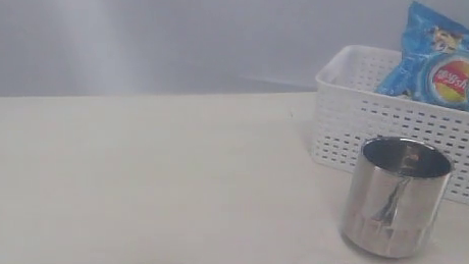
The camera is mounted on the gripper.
Q1. Depth of the grey curtain seen at (150, 20) from the viewer? Measure in cm.
A1. Around 83.7 centimeters

Q2. Give the depth of the steel cup seen at (395, 196) relative to the camera. Measure in cm.
A2. Around 37.3 centimeters

Q3. Estimate the actual length of the steel cup seen at (395, 196). Measure in cm.
A3. Around 9.8 centimeters

